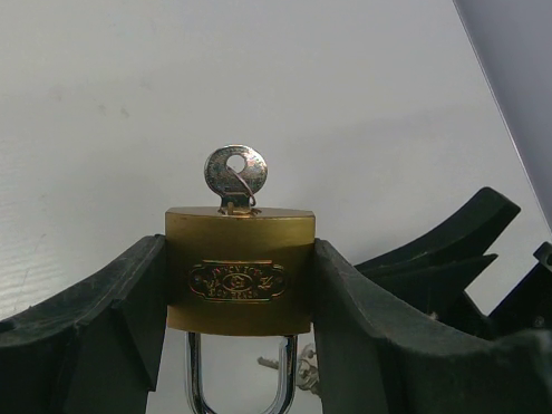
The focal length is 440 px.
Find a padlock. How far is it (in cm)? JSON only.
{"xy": [239, 254], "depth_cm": 13.3}
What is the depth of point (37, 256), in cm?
27.3
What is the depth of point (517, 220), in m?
0.508
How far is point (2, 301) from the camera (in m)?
0.258
